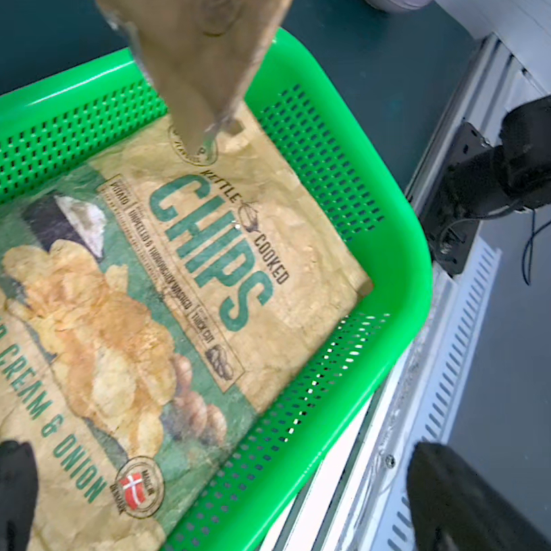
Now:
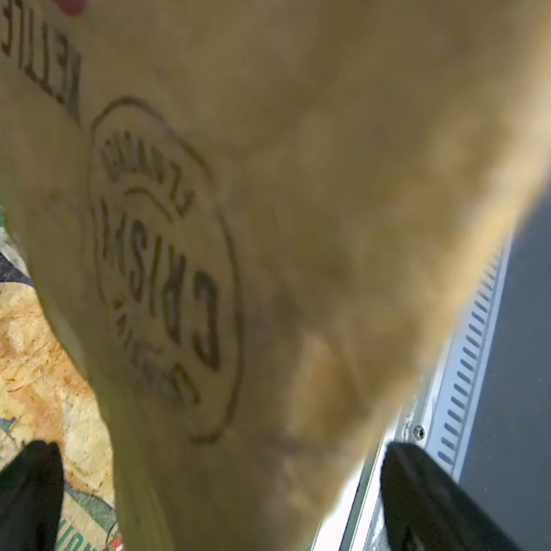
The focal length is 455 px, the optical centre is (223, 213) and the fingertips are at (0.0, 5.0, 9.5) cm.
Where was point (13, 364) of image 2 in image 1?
[62, 308]
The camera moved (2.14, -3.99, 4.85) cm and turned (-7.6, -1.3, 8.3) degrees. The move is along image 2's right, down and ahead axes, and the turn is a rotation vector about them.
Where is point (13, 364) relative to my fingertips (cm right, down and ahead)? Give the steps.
In image 1: (62, 308)
Lens distortion: small
Corrected for the turn = (62, 308) rotated by (7.6, 1.3, -8.3) degrees = (87, 267)
Parallax in y = 267 - 364 = -97 px
Pixels from centre = 267 - 213 = 54 px
Depth = (focal length * move down - pixels from centre * move ahead) / parallax = (455 * (-3.99) - 54 * 4.85) / (-97) = (-1815.45 - 261.9) / (-97) = -2077.35 / (-97) = 21.4 cm
Right of the camera: about -9.9 cm
Down from the camera: about 6.7 cm
From the fingertips = (right, down, depth) - fingertips = (-9.9, 6.7, 21.4) - (0.0, 5.0, 9.5) = (-9.9, 1.7, 11.9) cm
Is that point where the fingertips would close? no
